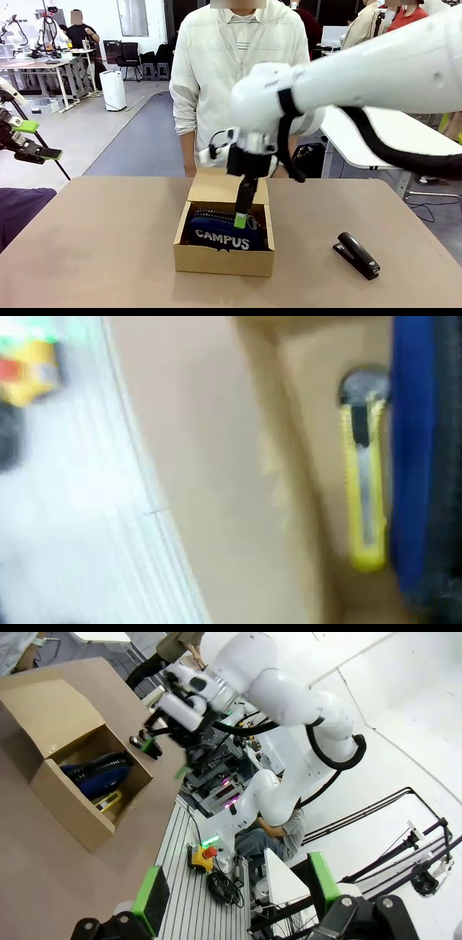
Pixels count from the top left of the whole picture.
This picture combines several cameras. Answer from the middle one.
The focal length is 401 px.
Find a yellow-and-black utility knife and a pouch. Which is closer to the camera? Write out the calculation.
Yellow-and-black utility knife: at (363, 492), depth ≈ 29.2 cm
Pouch: at (458, 444), depth ≈ 17.6 cm
Compare the depths: 17.6 < 29.2
Answer: pouch
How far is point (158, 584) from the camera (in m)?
0.535
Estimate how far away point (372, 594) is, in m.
0.307
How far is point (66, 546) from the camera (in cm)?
57.4
